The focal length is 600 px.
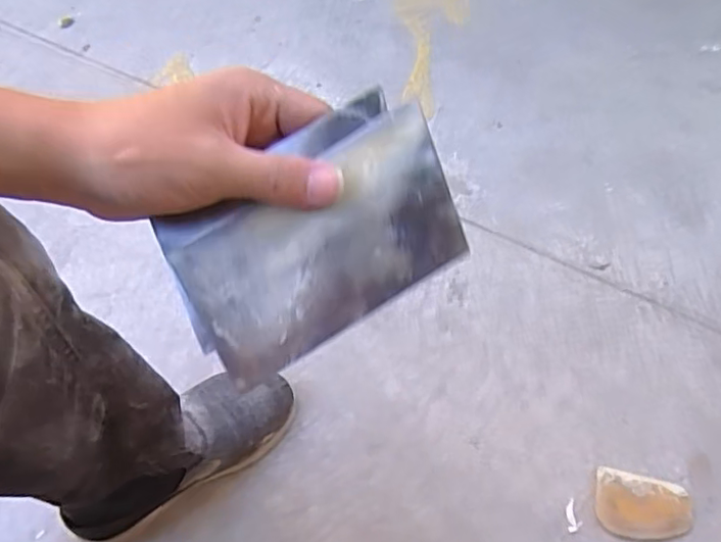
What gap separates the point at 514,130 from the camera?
891 millimetres

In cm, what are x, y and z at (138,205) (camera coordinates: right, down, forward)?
(-10.0, -2.9, 26.5)

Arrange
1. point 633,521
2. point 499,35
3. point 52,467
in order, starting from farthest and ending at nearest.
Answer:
point 499,35 → point 633,521 → point 52,467

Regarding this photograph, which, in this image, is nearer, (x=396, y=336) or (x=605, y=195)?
(x=396, y=336)

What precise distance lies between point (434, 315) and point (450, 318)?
20mm

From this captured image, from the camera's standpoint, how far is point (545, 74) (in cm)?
93.1

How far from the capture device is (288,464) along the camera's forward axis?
0.684 m

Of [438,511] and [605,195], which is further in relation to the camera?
[605,195]

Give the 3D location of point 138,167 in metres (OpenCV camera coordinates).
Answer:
(-0.095, -0.044, 0.251)

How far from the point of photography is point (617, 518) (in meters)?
0.659

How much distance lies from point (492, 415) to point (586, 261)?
0.247 m

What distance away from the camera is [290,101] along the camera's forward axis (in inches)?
10.94

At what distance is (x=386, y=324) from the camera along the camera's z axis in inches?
29.34

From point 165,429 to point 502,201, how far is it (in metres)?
0.547

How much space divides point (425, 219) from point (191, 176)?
0.340 ft

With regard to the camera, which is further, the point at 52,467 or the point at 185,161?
the point at 52,467

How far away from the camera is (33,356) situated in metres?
0.326

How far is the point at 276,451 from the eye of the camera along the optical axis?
2.260ft

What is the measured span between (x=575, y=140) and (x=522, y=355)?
0.341 meters

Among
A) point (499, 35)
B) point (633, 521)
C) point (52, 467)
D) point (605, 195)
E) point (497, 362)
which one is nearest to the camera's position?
point (52, 467)

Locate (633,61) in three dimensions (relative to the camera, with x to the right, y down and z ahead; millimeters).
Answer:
(425, -326, 943)

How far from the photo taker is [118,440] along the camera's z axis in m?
0.473

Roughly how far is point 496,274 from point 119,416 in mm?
501
